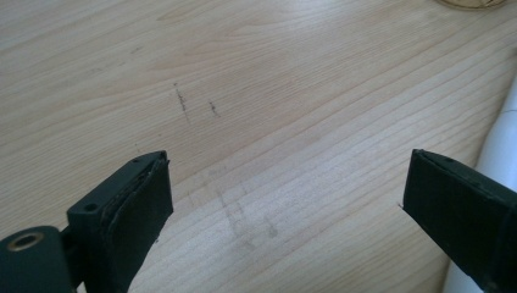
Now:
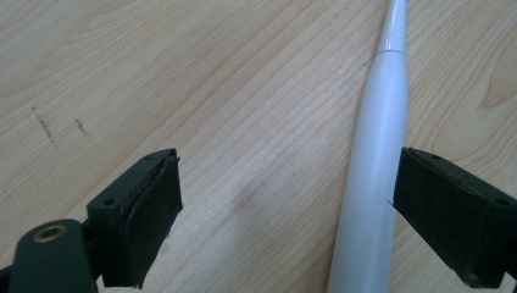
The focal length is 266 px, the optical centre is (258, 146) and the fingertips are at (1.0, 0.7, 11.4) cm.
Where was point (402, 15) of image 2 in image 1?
out of view
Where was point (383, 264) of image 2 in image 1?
out of view
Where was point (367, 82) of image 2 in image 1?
[491, 133]
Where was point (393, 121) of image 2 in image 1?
out of view
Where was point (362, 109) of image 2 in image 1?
[485, 154]
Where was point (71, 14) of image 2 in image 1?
[222, 19]
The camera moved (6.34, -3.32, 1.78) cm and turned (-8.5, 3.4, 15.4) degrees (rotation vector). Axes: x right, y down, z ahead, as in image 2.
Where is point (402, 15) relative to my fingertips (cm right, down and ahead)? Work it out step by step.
Match in image 1: out of view, so can't triangulate
Depth by eye ~ 15.1 cm
Right of the camera ~ 8.3 cm
Down from the camera ~ -7.6 cm
From the fingertips = (right, down, depth) - fingertips = (8.3, -7.6, 15.1) - (1.0, 0.7, 11.4) = (7.3, -8.3, 3.7) cm
Would closing now pinch that exact spot? no
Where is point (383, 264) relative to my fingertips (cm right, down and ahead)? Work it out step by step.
Match in image 1: out of view, so can't triangulate
Depth by eye ~ 11.9 cm
Right of the camera = (x - centre x) * depth / focal length = (383 - 258) * 11.9 / 266 = 5.6 cm
Down from the camera = (y - centre y) * depth / focal length = (264 - 146) * 11.9 / 266 = 5.3 cm
From the fingertips = (right, down, depth) - fingertips = (5.6, 5.3, 11.9) - (1.0, 0.7, 11.4) = (4.6, 4.6, 0.5) cm
Would closing now pinch that exact spot? no
